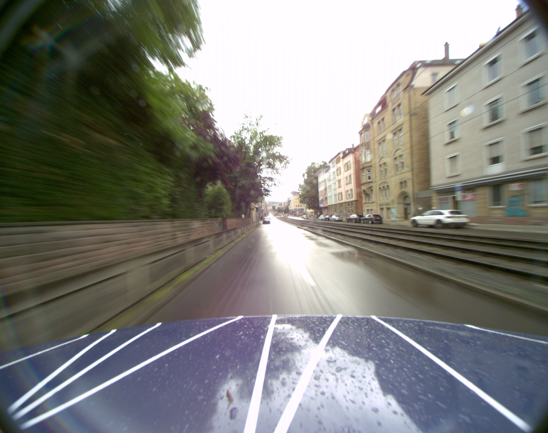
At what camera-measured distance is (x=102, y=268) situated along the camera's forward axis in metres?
4.92

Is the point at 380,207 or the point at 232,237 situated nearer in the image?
the point at 232,237

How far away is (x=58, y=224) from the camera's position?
438cm

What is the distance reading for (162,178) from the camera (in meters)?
8.35

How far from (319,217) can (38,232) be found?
6740 cm

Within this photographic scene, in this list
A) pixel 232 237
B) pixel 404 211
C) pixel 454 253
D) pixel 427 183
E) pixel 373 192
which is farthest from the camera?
pixel 373 192

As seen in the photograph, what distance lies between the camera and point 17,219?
145 inches

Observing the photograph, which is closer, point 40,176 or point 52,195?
point 40,176

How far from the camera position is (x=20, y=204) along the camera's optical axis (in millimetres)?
3731

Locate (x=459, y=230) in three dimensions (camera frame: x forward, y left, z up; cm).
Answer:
(1615, -1552, -101)

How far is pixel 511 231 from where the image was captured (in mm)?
13405

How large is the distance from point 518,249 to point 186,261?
1228cm

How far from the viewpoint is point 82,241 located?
14.7 ft

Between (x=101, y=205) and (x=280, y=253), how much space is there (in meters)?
6.39

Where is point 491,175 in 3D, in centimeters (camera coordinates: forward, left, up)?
(1612, -1809, 360)

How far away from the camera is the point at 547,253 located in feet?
22.1

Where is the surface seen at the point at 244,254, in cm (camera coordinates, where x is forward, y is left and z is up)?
(902, 142, -167)

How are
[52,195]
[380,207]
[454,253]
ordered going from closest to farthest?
1. [52,195]
2. [454,253]
3. [380,207]

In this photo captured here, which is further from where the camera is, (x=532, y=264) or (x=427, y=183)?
(x=427, y=183)

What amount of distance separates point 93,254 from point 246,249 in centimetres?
623

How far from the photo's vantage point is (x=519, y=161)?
1415 centimetres

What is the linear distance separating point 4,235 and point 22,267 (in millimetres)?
614

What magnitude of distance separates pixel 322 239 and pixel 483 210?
1510 centimetres
